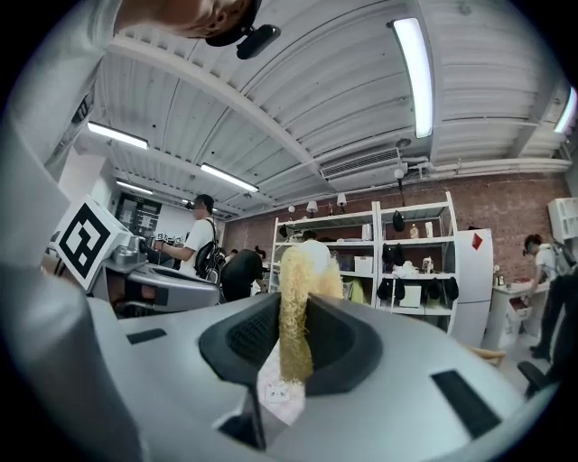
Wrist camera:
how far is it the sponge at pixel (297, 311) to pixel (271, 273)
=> 8.9 ft
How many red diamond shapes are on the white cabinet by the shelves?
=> There is one red diamond on the white cabinet.
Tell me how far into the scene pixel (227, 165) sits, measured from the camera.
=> 8.2 ft
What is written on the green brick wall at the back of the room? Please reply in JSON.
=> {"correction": "The brick wall at the back is reddish-brown, not green, and no writing can be made out on it."}
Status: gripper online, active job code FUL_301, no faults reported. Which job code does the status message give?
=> FUL_301
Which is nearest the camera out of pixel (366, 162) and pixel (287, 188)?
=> pixel (366, 162)
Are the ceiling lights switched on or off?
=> Switched on
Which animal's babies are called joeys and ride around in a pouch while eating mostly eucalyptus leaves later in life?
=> That animal is the koala.
